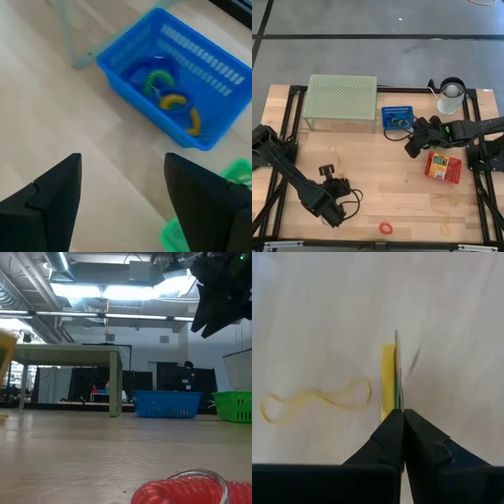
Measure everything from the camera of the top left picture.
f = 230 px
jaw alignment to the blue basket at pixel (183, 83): 0.09 m to the right / 0.00 m up
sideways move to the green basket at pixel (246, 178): 0.13 m to the right
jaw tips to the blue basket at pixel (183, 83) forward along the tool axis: 0.21 m
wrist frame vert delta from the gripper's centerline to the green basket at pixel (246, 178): 0.07 m down
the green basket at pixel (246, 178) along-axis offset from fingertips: 0.09 m
